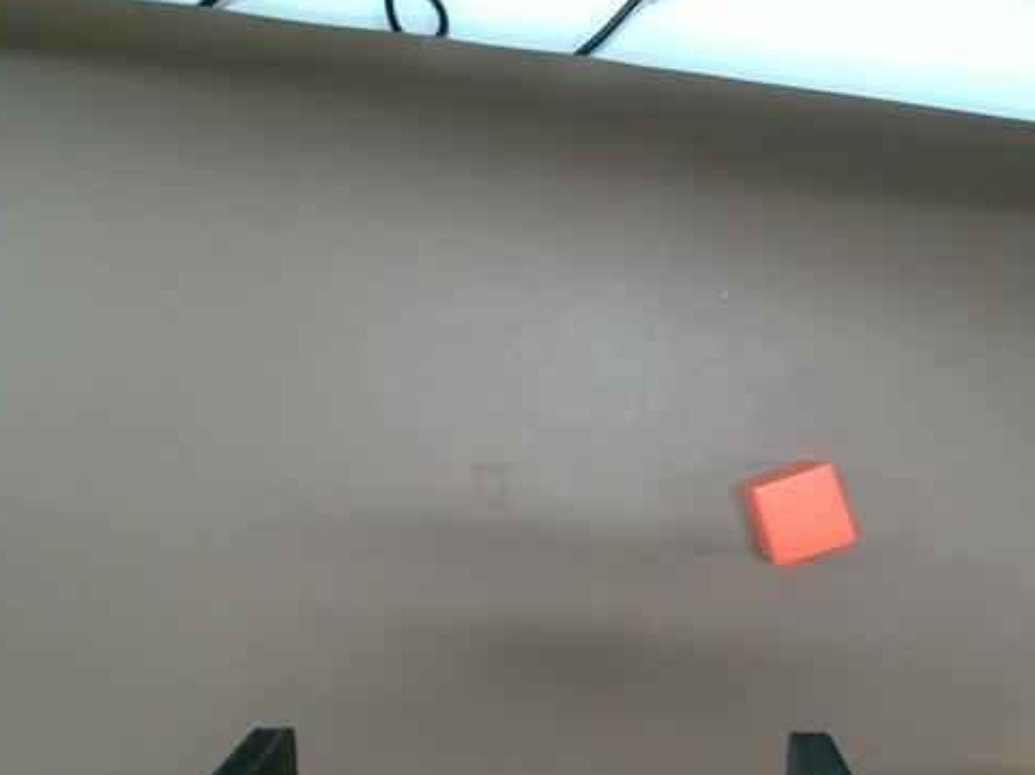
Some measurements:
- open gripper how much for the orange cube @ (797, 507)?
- Approx. 54 mm
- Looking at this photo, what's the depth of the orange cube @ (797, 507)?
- Approx. 486 mm
